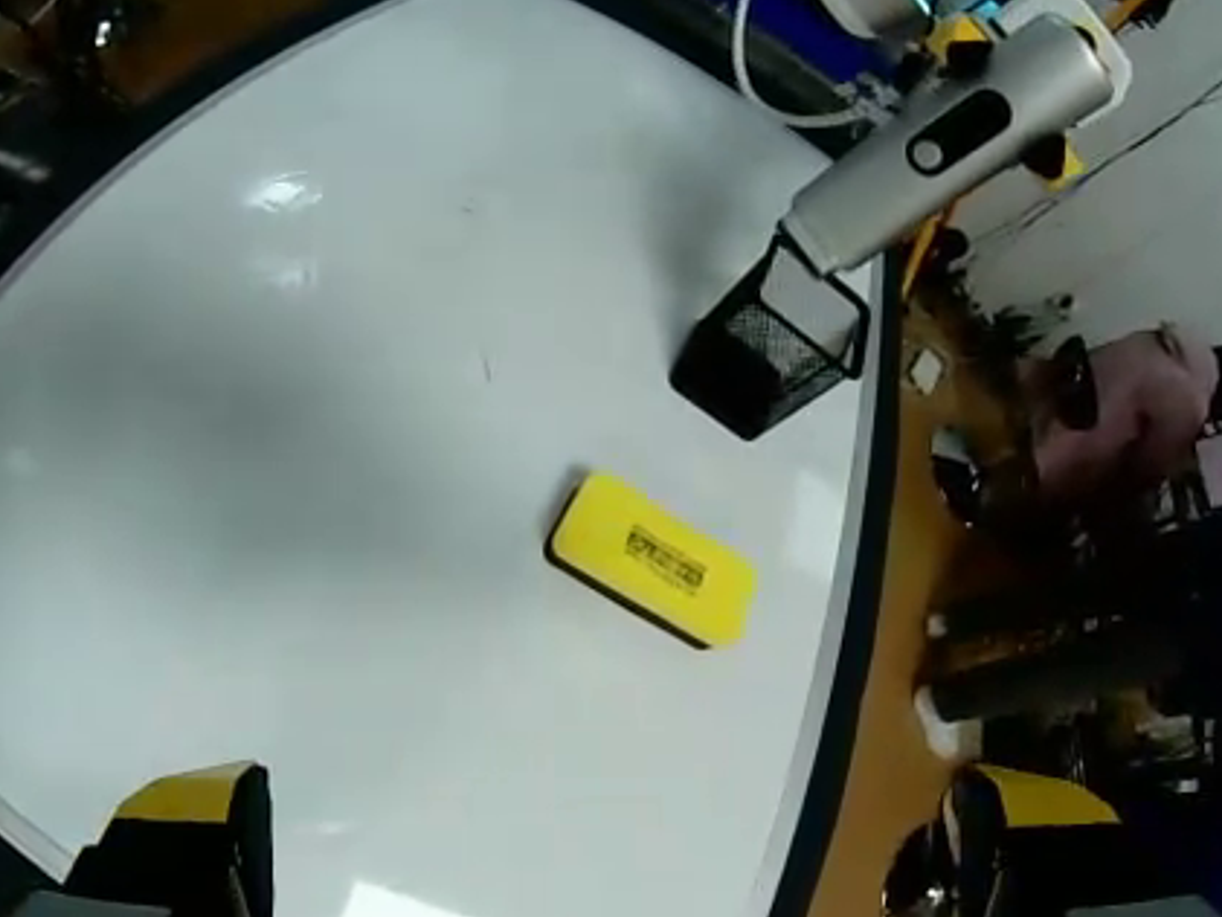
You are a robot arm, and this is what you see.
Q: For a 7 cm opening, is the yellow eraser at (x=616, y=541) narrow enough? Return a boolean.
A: True
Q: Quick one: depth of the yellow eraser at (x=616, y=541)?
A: Approx. 301 mm
